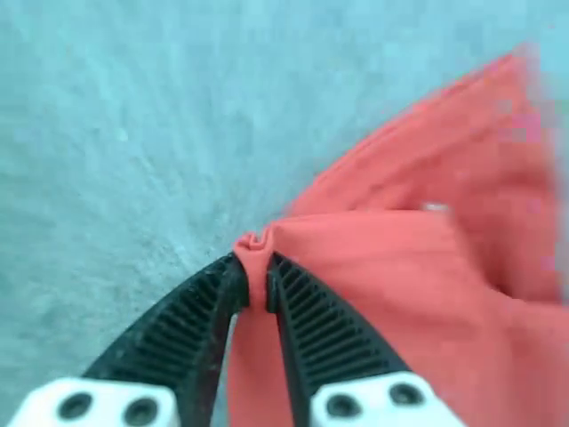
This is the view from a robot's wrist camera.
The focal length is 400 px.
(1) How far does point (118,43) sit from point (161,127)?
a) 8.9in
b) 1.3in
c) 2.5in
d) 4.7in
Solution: b
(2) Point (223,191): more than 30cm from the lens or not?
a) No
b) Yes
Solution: a
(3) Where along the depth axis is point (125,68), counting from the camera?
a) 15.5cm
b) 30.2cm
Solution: a
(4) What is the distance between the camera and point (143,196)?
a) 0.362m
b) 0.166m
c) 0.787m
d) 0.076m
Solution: b
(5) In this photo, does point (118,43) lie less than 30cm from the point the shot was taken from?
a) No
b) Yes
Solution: b
